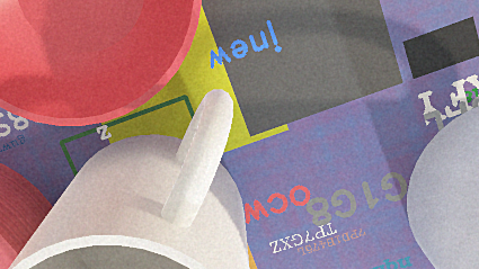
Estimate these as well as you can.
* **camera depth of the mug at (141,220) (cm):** 16.9
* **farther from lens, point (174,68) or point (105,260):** point (105,260)
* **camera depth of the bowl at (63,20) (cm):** 23.9
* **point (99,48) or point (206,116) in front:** point (206,116)
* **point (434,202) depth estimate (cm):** 23.7
